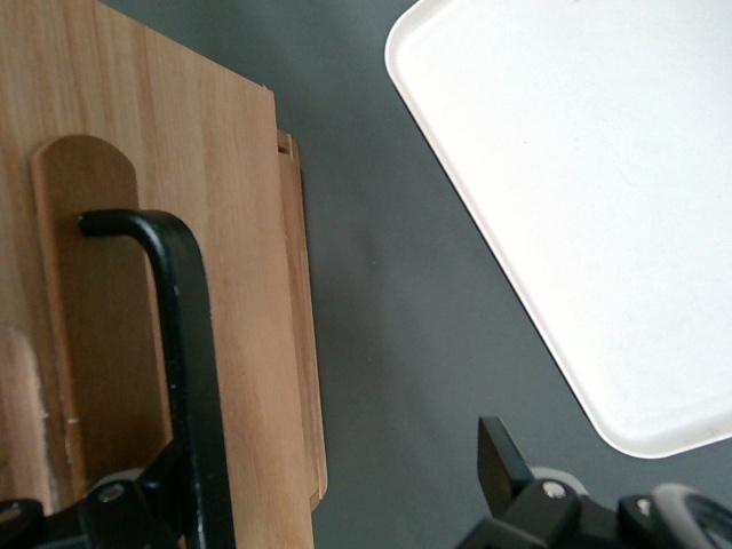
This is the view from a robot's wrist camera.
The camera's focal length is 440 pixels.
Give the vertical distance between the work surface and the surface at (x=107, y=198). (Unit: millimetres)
Approximately 263 mm.
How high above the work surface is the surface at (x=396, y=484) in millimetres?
Approximately 0 mm.
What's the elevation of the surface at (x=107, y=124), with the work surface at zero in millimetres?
Approximately 254 mm.
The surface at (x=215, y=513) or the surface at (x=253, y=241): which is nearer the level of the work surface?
The surface at (x=253, y=241).
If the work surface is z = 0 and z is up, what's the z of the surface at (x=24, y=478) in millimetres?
Approximately 295 mm.
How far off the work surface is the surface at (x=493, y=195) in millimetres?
Approximately 0 mm.
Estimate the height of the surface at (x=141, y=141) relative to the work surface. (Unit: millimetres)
Approximately 242 mm.
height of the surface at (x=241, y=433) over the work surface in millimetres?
Approximately 219 mm.
